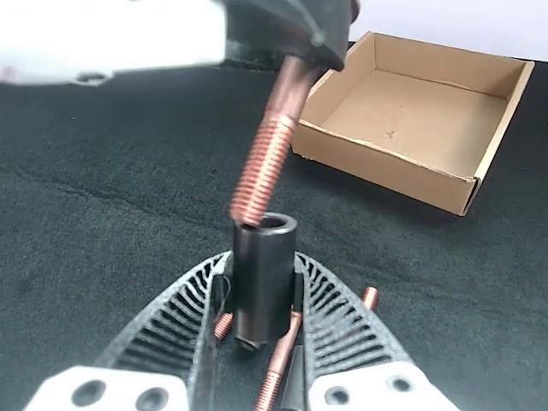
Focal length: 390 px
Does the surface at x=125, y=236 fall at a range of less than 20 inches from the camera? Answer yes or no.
yes
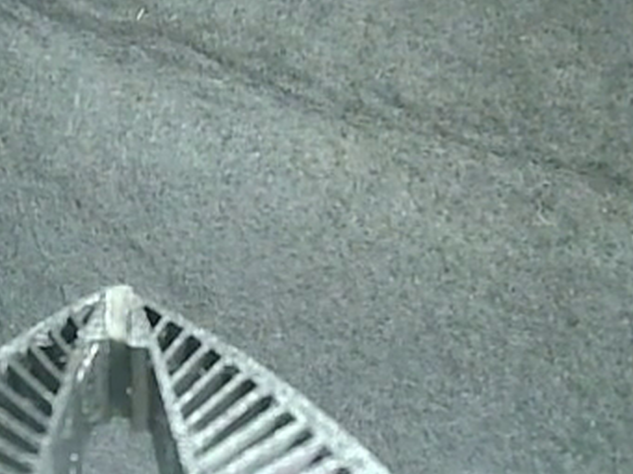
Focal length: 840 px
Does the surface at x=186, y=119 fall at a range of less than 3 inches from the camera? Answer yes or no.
no
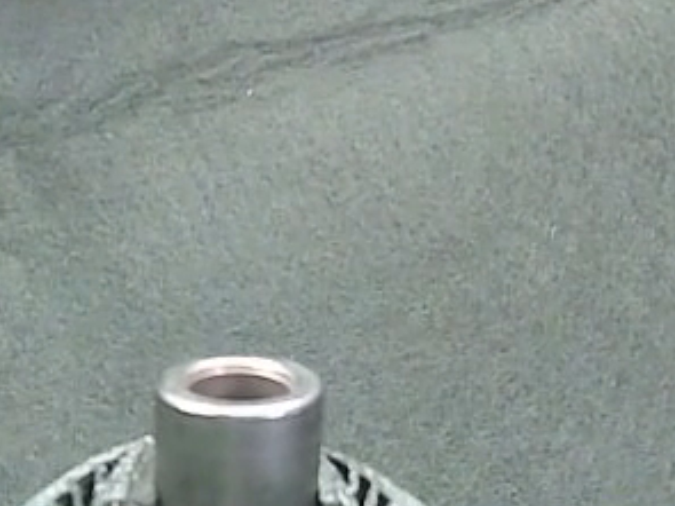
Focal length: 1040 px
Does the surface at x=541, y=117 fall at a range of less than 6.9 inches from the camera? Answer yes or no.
no
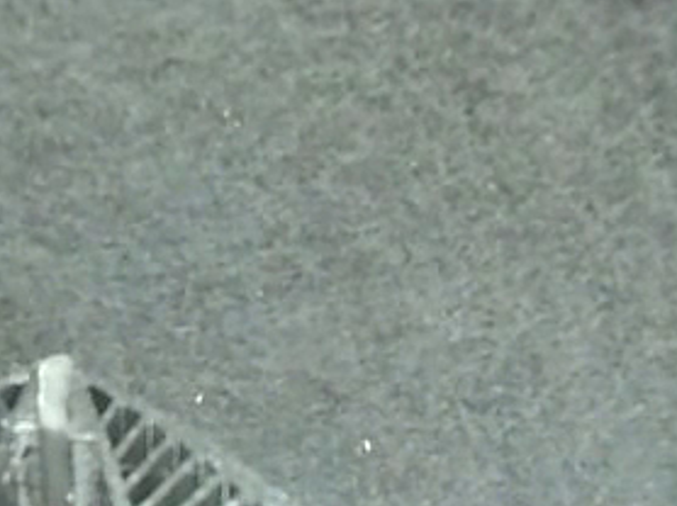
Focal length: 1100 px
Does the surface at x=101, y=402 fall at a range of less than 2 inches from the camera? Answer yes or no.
no
